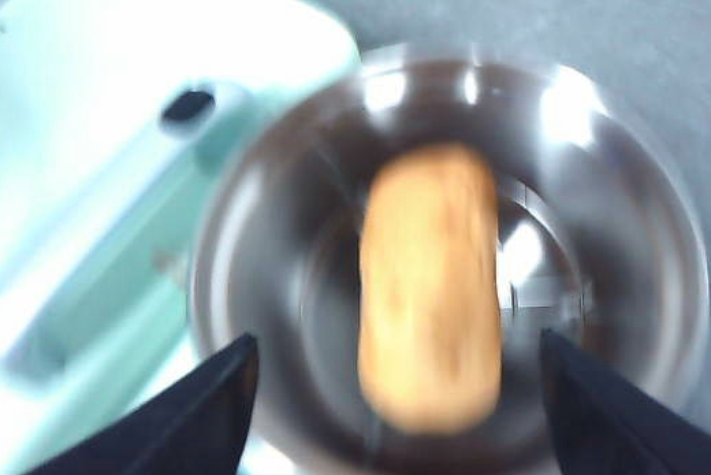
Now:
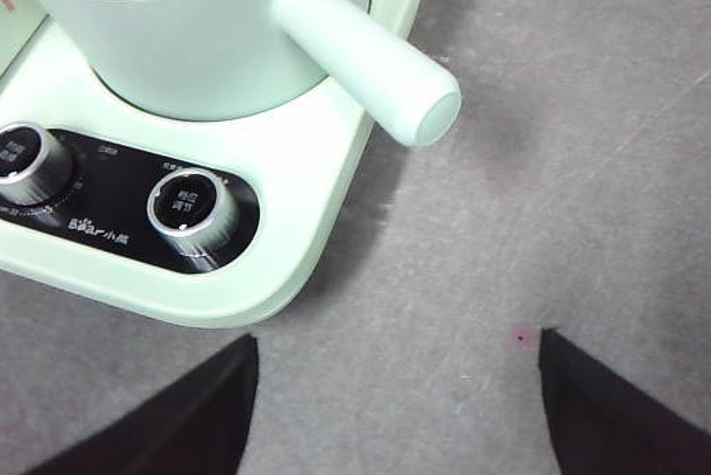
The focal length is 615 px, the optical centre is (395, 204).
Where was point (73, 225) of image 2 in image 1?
out of view
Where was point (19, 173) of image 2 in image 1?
out of view
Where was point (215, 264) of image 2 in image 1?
out of view
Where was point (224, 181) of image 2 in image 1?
out of view
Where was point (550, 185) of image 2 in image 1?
out of view
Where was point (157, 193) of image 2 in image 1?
out of view
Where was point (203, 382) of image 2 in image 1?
on the gripper
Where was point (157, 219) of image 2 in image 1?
out of view
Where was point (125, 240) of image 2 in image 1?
out of view
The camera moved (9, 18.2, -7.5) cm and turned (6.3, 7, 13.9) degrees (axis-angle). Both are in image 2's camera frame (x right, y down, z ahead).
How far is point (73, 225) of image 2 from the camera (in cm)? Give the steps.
Match in image 1: out of view, so can't triangulate
Estimated depth ≈ 27.8 cm
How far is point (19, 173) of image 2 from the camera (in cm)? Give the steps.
Match in image 1: out of view, so can't triangulate
Estimated depth ≈ 27.0 cm
